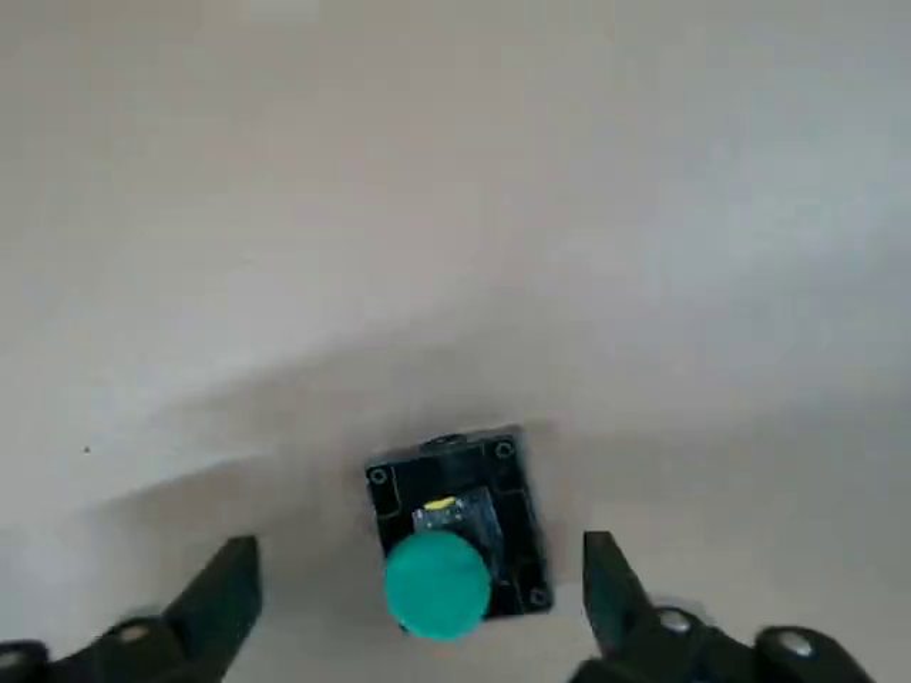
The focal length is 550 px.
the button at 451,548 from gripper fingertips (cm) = 5
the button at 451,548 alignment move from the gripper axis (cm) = right: 1 / down: 3
